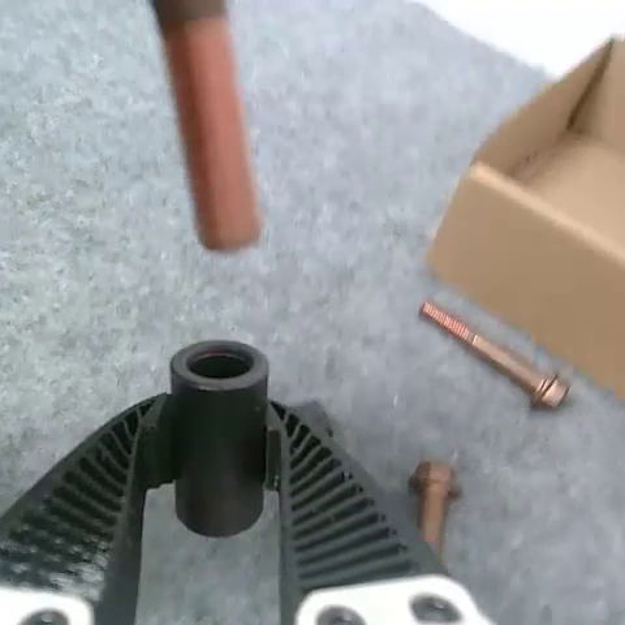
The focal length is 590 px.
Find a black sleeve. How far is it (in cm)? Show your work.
Location: (216, 456)
Endpoints: (218, 340), (218, 537)
Size in pixels = 537 − 340 = 197 px
Physical size ≈ 4.2 cm
Depth = focal length × physical size ÷ size in pixels = 590 × 4.2 ÷ 197 = 12.6 cm
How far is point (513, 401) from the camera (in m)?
0.274
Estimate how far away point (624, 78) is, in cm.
35.8
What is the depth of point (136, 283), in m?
0.296
